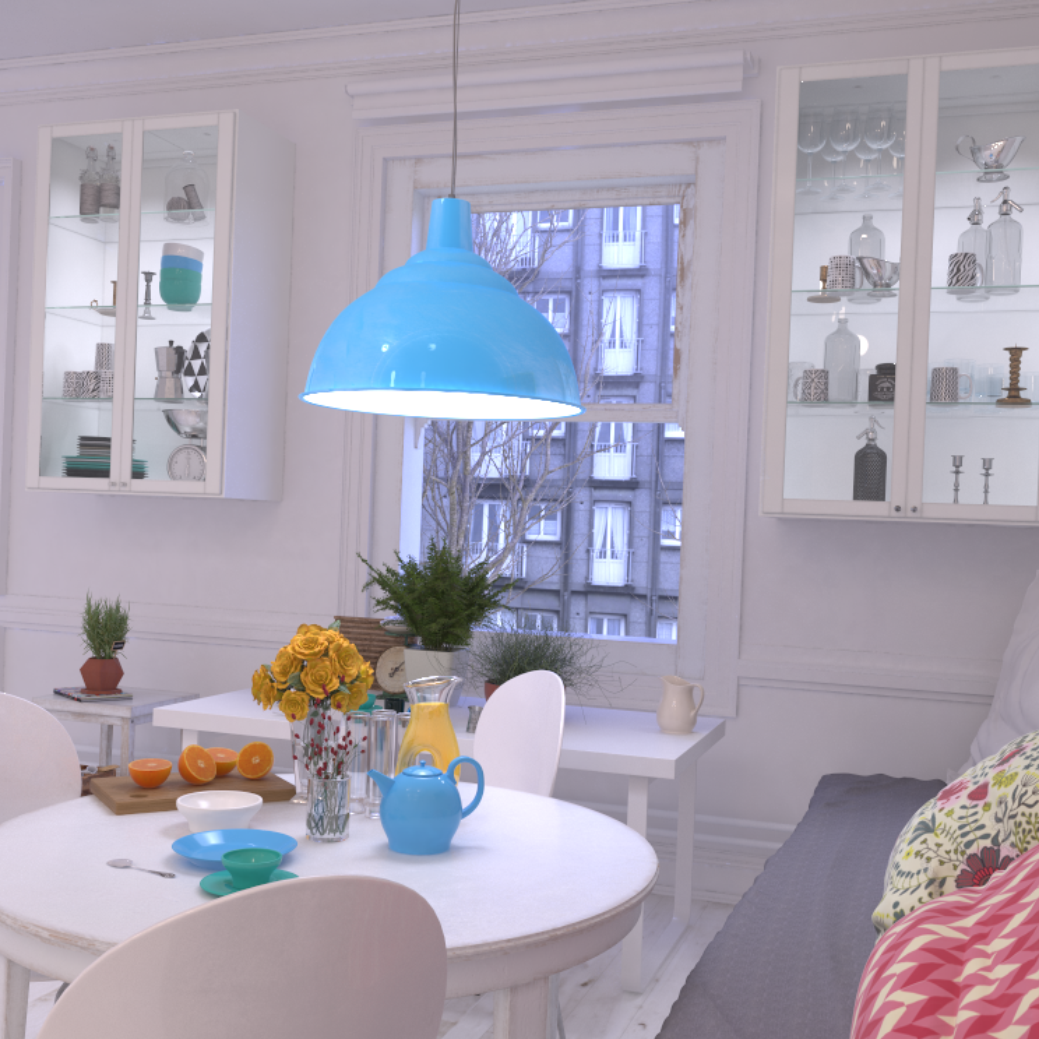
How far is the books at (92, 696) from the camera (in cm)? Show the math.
Opposite edges: (55, 695), (133, 696)
True size ≈ 26.9 cm
Apparent size = sqrt((133 - 55)^2 + (696 - 695)^2) = 78 px
Focal length ≈ 1240 px
Distance = focal length * true size / apparent size = 1240 * 26.9 / 78 = 427.6 cm
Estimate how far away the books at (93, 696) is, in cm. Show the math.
Opposite edges: (53, 693), (132, 695)
True size ≈ 27.3 cm
Apparent size = sqrt((132 - 53)^2 + (695 - 693)^2) = 79 px
Distance = focal length * true size / apparent size = 1240 * 27.3 / 79 = 428.5 cm
